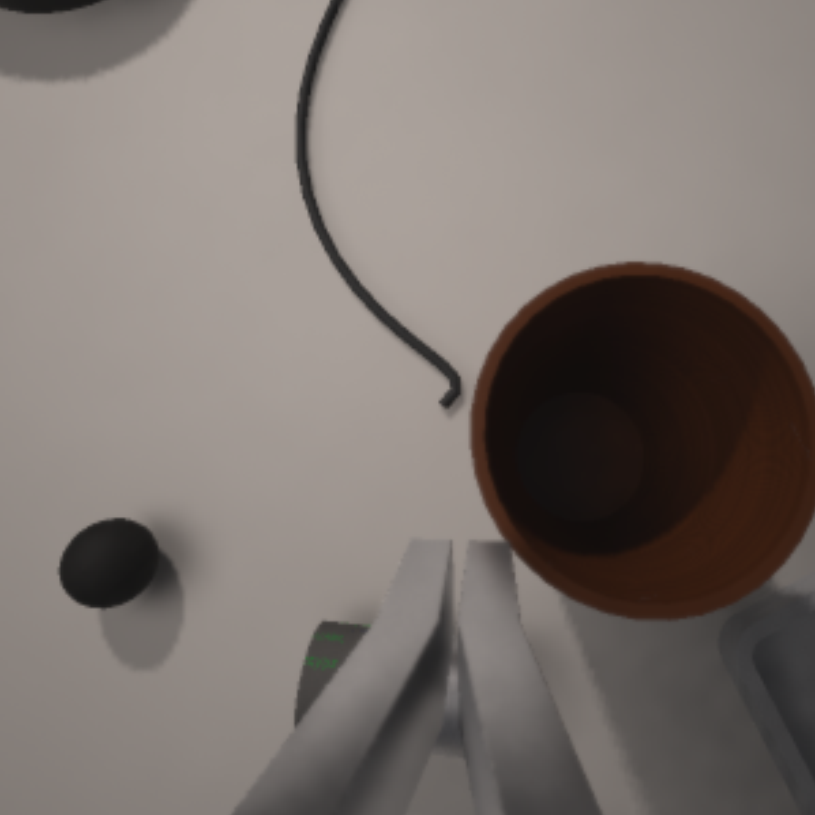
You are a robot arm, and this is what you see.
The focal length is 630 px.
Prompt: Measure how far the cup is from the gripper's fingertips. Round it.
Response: The separation between the fingertips and the cup measures 0.12 m.

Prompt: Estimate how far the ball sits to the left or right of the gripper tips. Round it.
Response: Seen from the wrist camera, the ball is offset from the fingertips by 0.12 m to the left.

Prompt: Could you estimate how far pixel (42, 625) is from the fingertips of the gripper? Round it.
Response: Pixel (42, 625) is located 0.18 m from the end effector's fingertips.

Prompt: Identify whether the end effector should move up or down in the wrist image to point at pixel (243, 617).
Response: For the jaws to point directly at pixel (243, 617), the camera frame direction is down.

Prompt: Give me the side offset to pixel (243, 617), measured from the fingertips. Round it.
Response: The off-center distance of pixel (243, 617) from the gripper centerline is 0.08 m to the left.

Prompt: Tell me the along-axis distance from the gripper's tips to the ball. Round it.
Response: For the fingertips to be even with the ball, the arm must advance 0.06 m.

